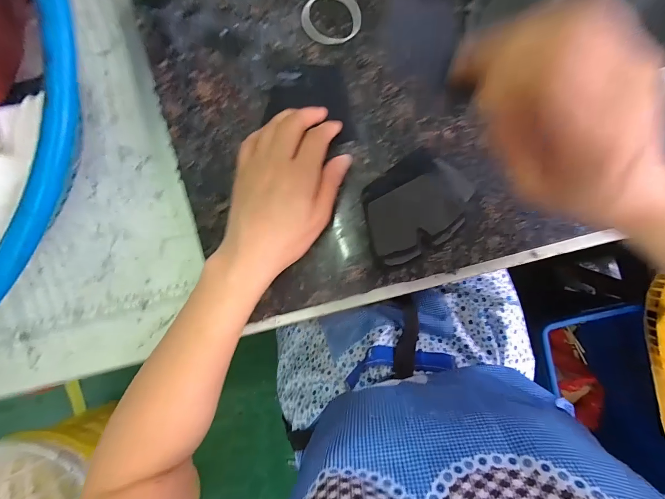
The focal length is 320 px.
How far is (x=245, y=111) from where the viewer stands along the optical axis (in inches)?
12.74

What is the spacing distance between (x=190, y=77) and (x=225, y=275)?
215mm

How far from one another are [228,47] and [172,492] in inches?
15.51

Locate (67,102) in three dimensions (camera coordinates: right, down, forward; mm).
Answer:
(-189, -106, 238)

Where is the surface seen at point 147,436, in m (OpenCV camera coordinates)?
(-0.137, 0.139, 0.247)

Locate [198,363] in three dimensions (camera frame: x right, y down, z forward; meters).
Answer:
(-0.103, 0.088, 0.254)

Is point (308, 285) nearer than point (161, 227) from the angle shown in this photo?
Yes

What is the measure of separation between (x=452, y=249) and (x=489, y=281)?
0.125 m

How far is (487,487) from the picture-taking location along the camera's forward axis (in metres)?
0.193

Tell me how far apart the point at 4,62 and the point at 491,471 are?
0.505 m

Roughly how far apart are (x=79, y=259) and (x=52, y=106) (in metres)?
0.196

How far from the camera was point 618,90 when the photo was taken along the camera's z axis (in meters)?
0.139

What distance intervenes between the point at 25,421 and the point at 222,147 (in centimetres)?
181.6

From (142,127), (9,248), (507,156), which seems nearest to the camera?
(507,156)

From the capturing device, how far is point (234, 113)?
0.324m

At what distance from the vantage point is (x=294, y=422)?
402mm

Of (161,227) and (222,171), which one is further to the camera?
(161,227)

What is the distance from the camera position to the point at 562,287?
104.3 cm

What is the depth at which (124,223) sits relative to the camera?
36.3cm

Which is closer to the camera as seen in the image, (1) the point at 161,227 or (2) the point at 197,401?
(2) the point at 197,401

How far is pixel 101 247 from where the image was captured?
36.4 centimetres

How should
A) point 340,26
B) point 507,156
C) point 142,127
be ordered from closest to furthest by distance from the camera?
point 507,156 < point 340,26 < point 142,127

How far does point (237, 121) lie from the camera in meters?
0.324
